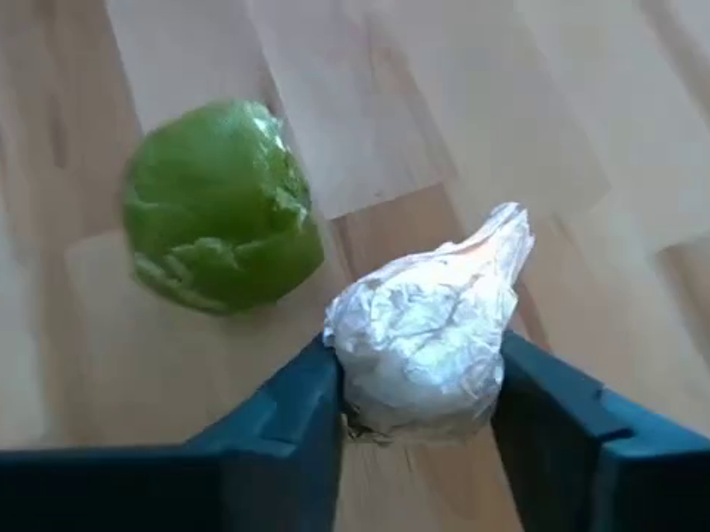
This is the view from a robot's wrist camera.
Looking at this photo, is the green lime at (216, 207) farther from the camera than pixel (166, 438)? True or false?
false
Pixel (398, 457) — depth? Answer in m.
~0.13 meters
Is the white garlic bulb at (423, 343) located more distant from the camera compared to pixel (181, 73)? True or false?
false
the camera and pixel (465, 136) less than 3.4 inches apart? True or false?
false
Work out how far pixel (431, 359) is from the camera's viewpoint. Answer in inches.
~3 inches
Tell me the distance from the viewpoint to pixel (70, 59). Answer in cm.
~16 centimeters
